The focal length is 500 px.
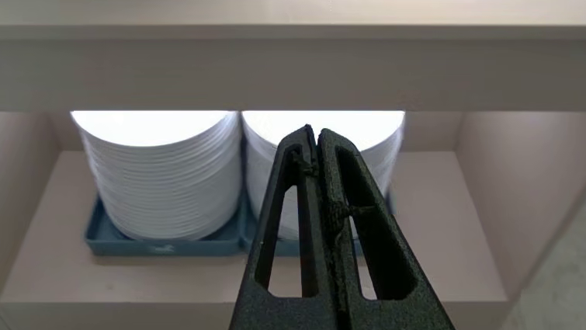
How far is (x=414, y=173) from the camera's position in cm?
102.0

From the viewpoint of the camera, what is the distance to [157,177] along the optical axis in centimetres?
73.6

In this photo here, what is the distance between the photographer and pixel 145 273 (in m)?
0.84

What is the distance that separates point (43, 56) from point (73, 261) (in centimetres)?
49.5

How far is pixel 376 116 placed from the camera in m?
0.75

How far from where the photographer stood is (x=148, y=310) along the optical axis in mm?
817

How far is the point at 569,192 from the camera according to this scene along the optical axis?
660 mm

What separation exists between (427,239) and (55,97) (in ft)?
2.17

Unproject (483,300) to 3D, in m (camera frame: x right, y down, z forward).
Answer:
(0.307, 0.220, 0.833)

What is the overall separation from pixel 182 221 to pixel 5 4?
43.6cm

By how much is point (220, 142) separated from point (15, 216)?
38.6 cm

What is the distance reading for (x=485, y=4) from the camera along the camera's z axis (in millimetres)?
479

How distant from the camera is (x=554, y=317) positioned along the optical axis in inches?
49.46

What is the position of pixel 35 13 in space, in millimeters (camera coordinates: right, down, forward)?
(-229, -134, 445)

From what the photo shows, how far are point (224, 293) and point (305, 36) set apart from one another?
505mm

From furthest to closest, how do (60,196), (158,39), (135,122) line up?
(60,196) > (135,122) > (158,39)

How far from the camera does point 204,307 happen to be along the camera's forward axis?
81.9 centimetres

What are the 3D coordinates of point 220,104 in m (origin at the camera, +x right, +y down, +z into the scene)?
(-0.073, -0.060, 0.507)

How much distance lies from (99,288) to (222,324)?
0.690 feet

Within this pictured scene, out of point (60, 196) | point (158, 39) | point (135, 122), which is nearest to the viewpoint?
point (158, 39)

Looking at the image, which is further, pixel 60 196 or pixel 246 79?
pixel 60 196

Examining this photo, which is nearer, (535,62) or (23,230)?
(535,62)

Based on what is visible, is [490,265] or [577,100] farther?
[490,265]
